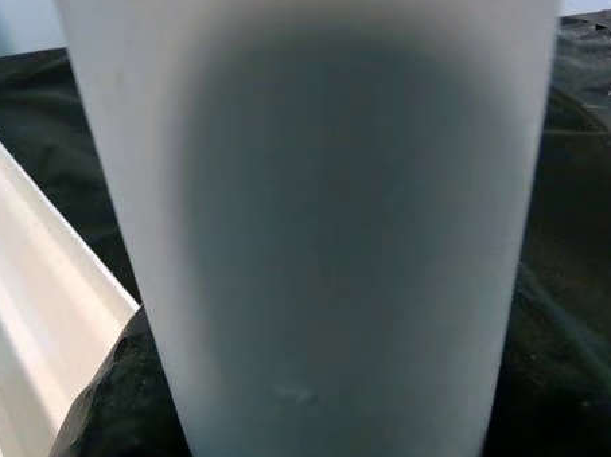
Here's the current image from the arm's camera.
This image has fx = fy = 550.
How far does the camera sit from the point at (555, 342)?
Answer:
about 2.5 inches
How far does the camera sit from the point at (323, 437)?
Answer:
about 2.1 inches
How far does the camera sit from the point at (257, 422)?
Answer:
about 2.1 inches
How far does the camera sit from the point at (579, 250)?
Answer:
about 8.8 inches
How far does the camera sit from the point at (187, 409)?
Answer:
about 2.3 inches
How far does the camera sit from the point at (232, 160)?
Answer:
about 1.9 inches
